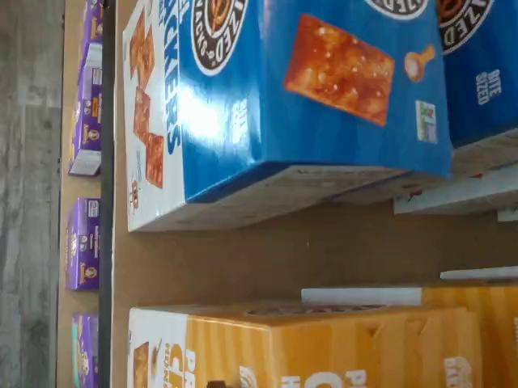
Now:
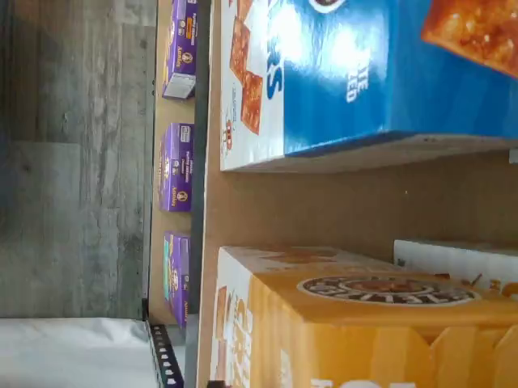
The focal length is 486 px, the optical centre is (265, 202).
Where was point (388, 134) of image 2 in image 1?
[267, 166]
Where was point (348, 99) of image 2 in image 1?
[233, 142]
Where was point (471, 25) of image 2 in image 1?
[322, 77]
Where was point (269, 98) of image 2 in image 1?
[170, 153]
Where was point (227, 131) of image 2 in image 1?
[134, 191]
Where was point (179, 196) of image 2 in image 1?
[87, 272]
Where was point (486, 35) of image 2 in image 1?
[335, 85]
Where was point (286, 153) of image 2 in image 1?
[187, 200]
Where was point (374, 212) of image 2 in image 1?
[280, 263]
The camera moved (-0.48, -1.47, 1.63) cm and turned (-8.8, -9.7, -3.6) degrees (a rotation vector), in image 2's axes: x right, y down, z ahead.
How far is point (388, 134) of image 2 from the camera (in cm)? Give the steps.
Same point in image 1: (267, 166)
Lens distortion: small
With the camera's turn undone = (267, 166) rotated by (8.8, 9.7, 3.6) degrees = (356, 91)
Shift in y = 91 − 134 = -43 px
Pixels from centre = 91 − 202 = -111 px
Depth = (focal length × move down − pixels from centre × move ahead) / shift = (486 × (-1.47) − (-111) × 1.63) / (-43) = (-714.42 − (-180.93)) / (-43) = -533.49 / (-43) = 12.4 cm
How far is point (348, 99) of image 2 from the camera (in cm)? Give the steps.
Same point in image 1: (233, 142)
Lens distortion: small
With the camera's turn undone = (233, 142) rotated by (8.8, 9.7, 3.6) degrees = (322, 64)
Shift in y = 64 − 99 = -35 px
Pixels from centre = 64 − 202 = -138 px
Depth = (focal length × move down − pixels from centre × move ahead) / shift = (486 × (-1.47) − (-138) × 1.63) / (-35) = (-714.42 − (-224.94)) / (-35) = -489.48 / (-35) = 14.0 cm
